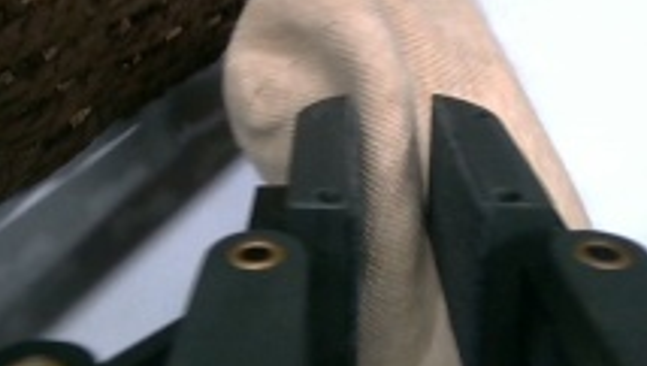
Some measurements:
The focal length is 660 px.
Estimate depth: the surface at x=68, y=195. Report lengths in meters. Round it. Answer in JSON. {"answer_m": 0.15}
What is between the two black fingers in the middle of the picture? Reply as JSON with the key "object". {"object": "beige fabric"}
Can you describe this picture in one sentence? A black two-fingered gripper closes around a fold of beige ribbed fabric over a white surface, with a dark bar and a brown speckled area at the upper left.
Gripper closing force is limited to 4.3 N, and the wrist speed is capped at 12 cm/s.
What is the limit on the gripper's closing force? 4.3 N
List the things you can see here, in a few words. Black gripper fingers, beige cloth, white surface, dark bar, brown speckled area
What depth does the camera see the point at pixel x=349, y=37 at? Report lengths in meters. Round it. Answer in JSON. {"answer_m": 0.10}
